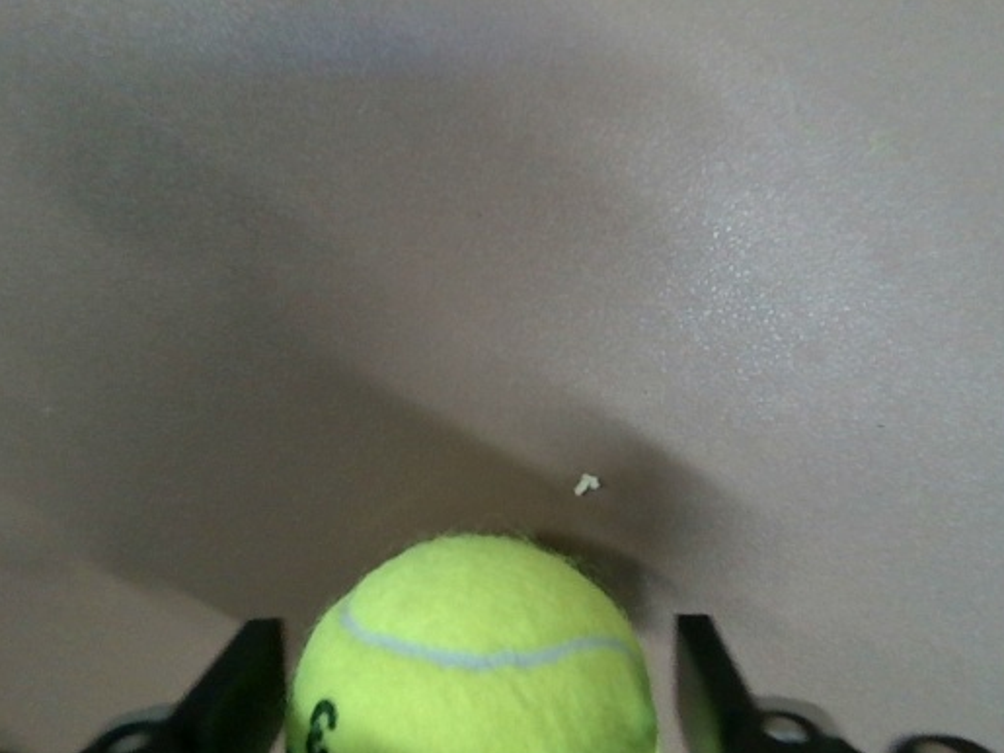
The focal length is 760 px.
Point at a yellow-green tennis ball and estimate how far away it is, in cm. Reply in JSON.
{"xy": [472, 695], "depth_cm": 10.6}
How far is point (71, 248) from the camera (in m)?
0.148
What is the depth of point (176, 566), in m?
0.163
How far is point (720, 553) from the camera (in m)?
0.162
